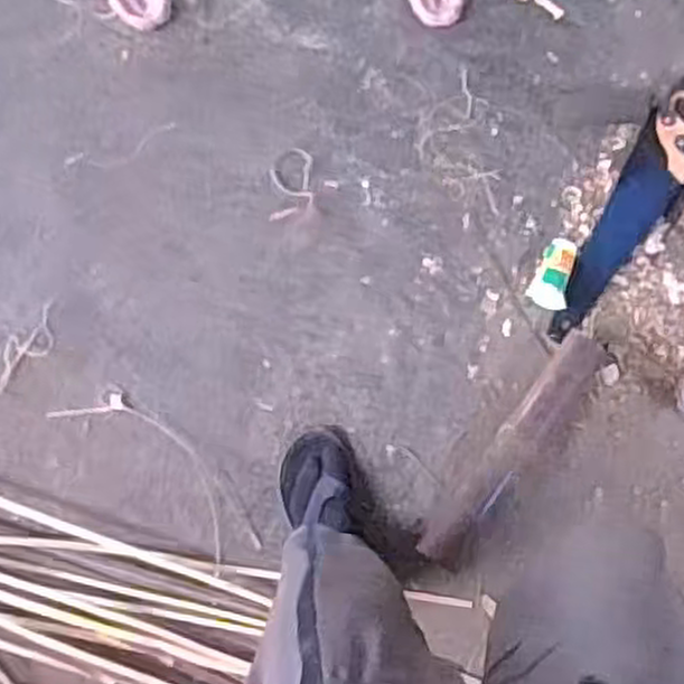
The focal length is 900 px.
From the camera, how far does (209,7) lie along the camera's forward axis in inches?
59.99

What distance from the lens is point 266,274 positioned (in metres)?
1.489

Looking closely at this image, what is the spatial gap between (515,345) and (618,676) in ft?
2.877

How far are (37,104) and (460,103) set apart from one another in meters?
0.661

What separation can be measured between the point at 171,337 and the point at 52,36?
0.491 meters

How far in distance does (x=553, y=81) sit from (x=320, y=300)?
1.737 ft

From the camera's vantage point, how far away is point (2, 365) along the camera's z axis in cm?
147.4

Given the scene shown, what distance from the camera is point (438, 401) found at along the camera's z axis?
1457 mm

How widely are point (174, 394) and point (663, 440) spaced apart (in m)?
0.804

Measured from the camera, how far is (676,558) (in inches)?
56.28

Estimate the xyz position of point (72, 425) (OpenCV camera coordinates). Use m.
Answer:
(-0.415, 0.137, 1.466)

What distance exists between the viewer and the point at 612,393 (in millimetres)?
1439

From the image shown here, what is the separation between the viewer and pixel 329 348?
1.474m

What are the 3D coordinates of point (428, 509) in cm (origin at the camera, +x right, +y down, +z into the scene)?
(14.0, 27.2, 142.4)

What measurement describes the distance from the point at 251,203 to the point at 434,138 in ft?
1.034

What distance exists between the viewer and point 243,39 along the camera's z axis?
1513mm

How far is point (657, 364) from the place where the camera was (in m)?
1.443

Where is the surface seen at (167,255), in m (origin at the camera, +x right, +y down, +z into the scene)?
(-0.268, -0.130, 1.492)
